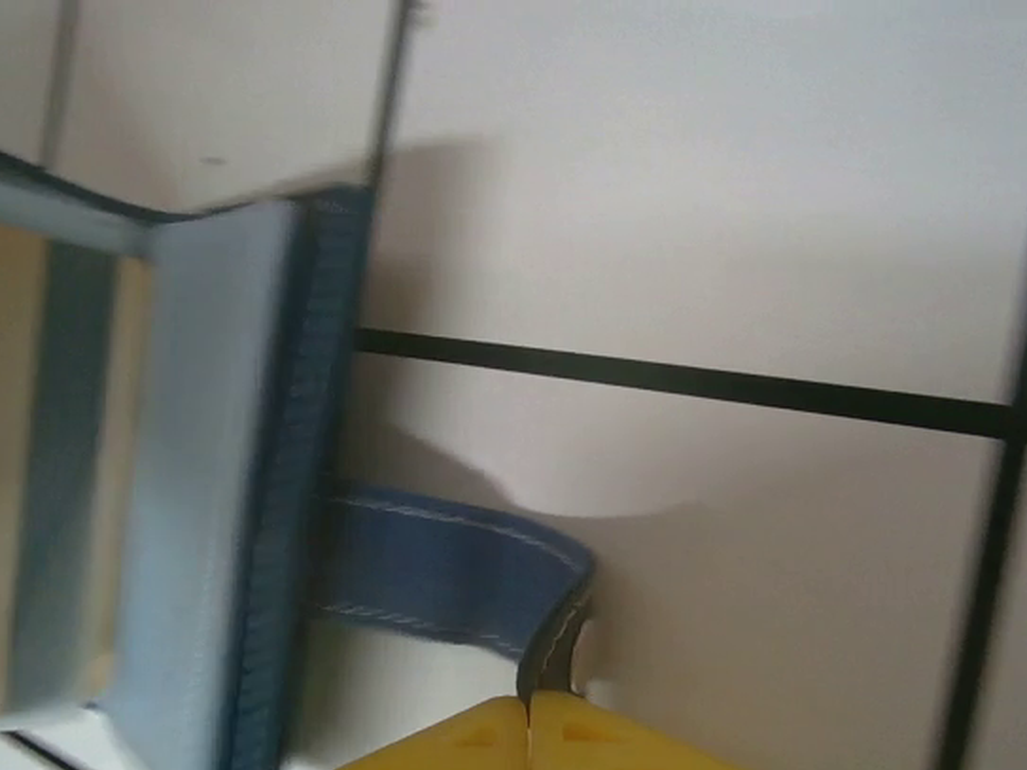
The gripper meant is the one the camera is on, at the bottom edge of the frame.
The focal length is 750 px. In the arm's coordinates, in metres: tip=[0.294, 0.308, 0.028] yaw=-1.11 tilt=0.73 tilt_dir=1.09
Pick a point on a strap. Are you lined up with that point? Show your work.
Strap: pixel (449, 570)
Spot straight below the gripper: (581, 711)
Error right in the image ≈ -0.019 m
Error up in the image ≈ 0.021 m
Image right, in the arm's axes = (cos(yaw), sin(yaw)) = (cos(-1.11), sin(-1.11)) = (0.445, -0.896)
Image up, in the arm's axes = (-sin(yaw), cos(yaw)) = (0.896, 0.445)
Move = error right × image right + error up × image up = -0.019 × (0.445, -0.896) + 0.021 × (0.896, 0.445) = (0.010, 0.026) m
Target = tip + move = (0.294, 0.308) + (0.010, 0.026) = (0.304, 0.334) m
Distance to move = √(0.010² + 0.026²) = 0.028 m
Lined up (within 0.02 m)? 0.028 ≥ 0.02, so no
